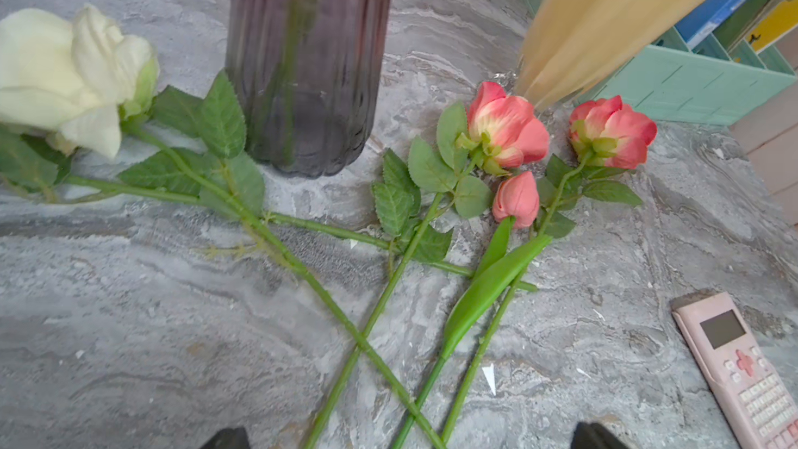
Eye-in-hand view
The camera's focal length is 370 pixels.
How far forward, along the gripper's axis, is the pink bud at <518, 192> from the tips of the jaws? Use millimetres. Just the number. 209
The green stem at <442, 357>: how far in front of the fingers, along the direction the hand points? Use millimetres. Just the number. 116
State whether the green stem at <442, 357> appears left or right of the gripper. right
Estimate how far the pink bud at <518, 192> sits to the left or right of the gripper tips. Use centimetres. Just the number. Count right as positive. 8.6
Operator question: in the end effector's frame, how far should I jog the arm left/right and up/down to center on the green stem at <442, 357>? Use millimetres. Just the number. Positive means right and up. 21, -89
